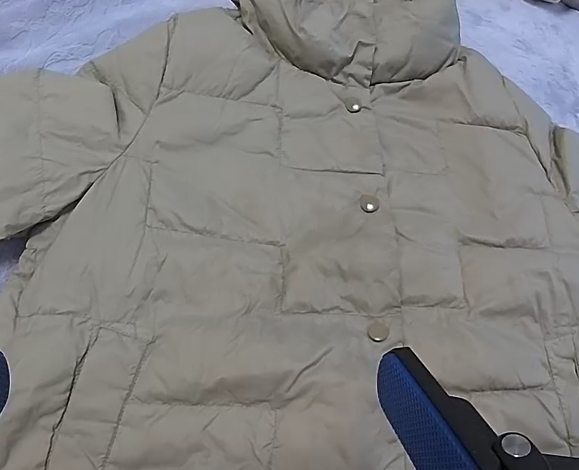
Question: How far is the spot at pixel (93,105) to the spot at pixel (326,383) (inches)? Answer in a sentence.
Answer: It's about 10.9 inches.

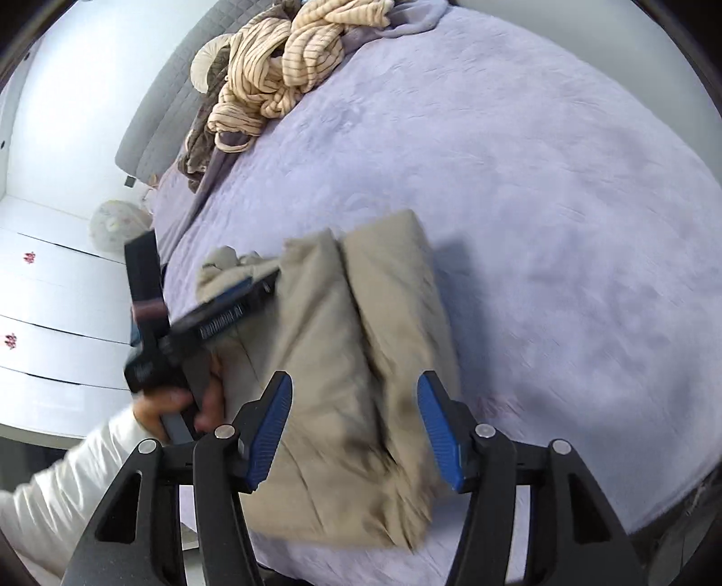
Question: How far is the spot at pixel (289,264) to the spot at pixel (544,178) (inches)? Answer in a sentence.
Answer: It's about 9.8 inches.

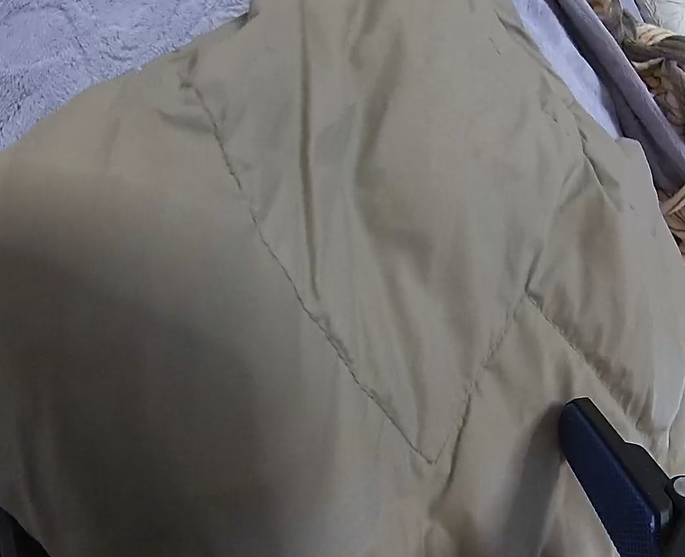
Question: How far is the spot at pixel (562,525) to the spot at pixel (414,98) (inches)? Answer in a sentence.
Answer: It's about 5.3 inches.

